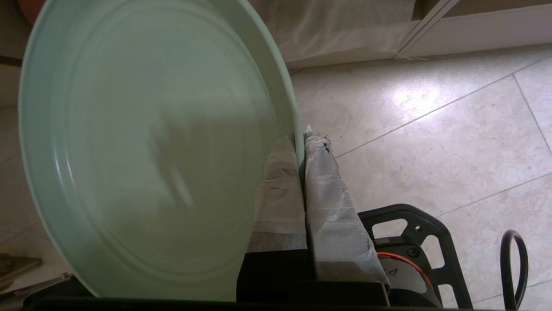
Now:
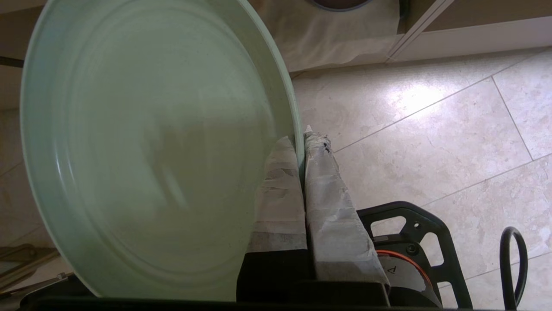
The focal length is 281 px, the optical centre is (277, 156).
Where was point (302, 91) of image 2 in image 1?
[301, 90]
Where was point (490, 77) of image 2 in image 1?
[512, 75]
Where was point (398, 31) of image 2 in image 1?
[413, 16]
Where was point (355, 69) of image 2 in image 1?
[360, 66]
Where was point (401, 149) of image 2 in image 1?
[410, 155]
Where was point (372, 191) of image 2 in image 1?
[377, 201]
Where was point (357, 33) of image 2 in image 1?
[363, 19]
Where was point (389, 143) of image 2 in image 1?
[396, 148]
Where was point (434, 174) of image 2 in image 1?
[446, 183]
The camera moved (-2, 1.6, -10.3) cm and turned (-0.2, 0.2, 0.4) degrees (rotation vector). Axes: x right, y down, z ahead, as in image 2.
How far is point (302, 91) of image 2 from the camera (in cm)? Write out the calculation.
Same point in image 1: (301, 90)
Lens distortion: small
Corrected for the turn = (301, 90) rotated by (0.2, -0.2, -0.4) degrees = (300, 89)
Disparity in x = 300 − 302 = -2 px, too small to triangulate
Depth ≈ 107.3 cm
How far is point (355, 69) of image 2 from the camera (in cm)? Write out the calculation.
Same point in image 1: (360, 66)
Lens distortion: small
Corrected for the turn = (360, 66) rotated by (0.2, -0.2, -0.4) degrees = (358, 64)
Disparity in y = 64 − 69 = -5 px, too small to triangulate
Depth ≈ 102.8 cm
